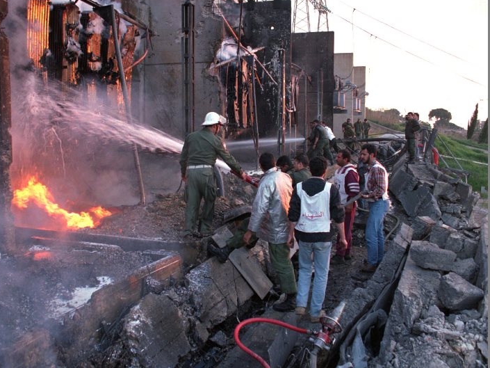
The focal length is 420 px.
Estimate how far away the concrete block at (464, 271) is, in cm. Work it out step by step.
Edges: (454, 263), (475, 275)
Actual span ≈ 28.6 cm
Apparent span = √((475 - 454)² + (275 - 263)²) = 24 px
Distance from the camera = focal length · actual span / apparent span = 420 · 28.6 / 24 = 500.5 cm
